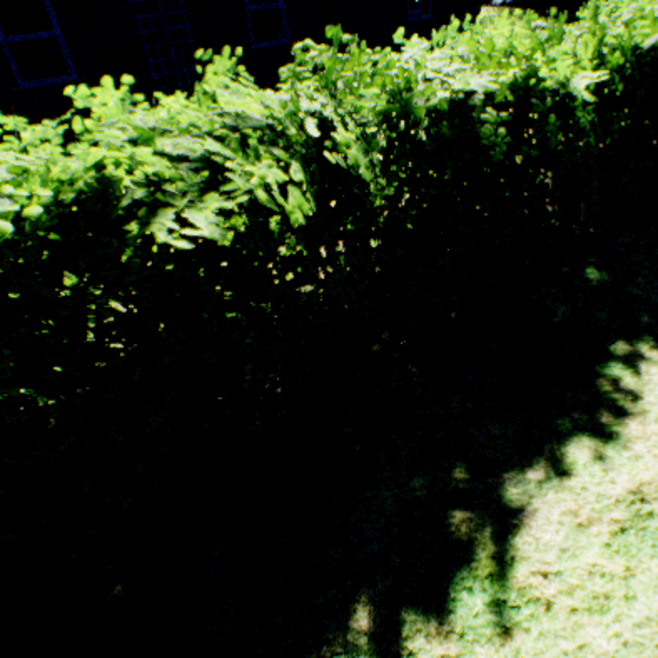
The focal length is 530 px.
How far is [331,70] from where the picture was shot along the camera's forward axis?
4072 mm

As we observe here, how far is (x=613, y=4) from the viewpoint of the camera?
594 cm

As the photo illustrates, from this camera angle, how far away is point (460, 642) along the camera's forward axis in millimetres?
3032

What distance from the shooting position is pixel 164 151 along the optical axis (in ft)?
11.7

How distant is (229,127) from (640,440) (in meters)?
3.69

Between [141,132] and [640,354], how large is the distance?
435 centimetres

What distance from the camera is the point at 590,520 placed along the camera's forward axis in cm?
334

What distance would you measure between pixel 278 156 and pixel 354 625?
287 cm

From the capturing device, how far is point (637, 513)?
3328 mm

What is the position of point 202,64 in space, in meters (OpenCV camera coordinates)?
(-2.72, -5.89, 12.67)

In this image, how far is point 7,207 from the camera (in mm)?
2487

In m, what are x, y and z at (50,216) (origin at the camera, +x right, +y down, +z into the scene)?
(-1.38, -0.56, 2.91)

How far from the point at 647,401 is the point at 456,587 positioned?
2.28 metres

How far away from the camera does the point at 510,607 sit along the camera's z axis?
122 inches

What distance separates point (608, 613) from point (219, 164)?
361 centimetres

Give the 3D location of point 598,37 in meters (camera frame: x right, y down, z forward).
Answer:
(2.66, -2.84, 5.12)

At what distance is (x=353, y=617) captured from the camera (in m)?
3.18
